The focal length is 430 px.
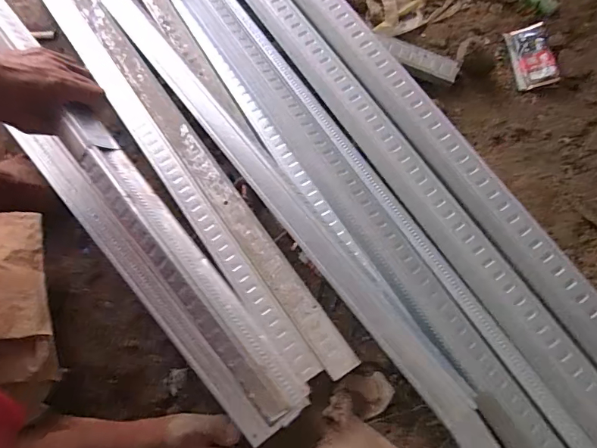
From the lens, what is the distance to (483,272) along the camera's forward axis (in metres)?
0.44

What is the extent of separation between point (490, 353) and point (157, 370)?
36.6cm

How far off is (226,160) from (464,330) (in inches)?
13.39

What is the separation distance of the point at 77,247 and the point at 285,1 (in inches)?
16.25

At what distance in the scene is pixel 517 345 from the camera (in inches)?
16.85

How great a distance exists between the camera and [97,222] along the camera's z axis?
1.646 feet

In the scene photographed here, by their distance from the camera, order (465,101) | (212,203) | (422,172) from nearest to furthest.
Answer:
1. (422,172)
2. (212,203)
3. (465,101)

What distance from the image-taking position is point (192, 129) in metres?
0.56

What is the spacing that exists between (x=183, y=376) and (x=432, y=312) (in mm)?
290

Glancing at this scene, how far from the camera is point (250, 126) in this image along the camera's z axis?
57.2 centimetres

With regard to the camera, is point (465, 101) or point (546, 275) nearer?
point (546, 275)

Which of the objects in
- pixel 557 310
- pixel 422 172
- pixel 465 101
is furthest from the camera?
pixel 465 101

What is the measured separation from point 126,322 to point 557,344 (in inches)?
18.43

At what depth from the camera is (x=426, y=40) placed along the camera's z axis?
637 mm

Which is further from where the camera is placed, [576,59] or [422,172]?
[576,59]

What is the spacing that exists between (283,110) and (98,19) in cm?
32.4

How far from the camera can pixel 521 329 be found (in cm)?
42.2

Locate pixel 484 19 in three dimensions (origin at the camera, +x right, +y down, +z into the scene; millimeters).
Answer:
(282, -311, 648)

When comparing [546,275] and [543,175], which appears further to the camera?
[543,175]

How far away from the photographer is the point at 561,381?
1.336 ft

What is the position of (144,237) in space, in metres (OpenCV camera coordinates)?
(-0.143, 0.012, 0.396)

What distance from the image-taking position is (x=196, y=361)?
0.46 meters

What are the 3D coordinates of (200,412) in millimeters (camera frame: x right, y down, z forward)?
(-107, 207, 468)
